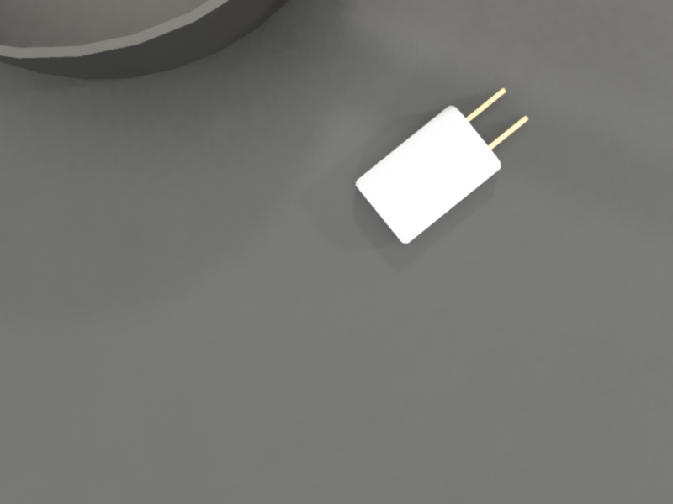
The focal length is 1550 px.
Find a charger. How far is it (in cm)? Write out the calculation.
Location: (431, 171)
Endpoints: (422, 127), (472, 189)
Span in pixels = sqrt((472 - 422)^2 + (189 - 127)^2) = 80 px
Actual span ≈ 2.8 cm
Distance = focal length * actual span / span in pixels = 1550 * 2.8 / 80 = 54.2 cm
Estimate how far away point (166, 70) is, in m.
0.560
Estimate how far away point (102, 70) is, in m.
0.517
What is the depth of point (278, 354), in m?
0.566
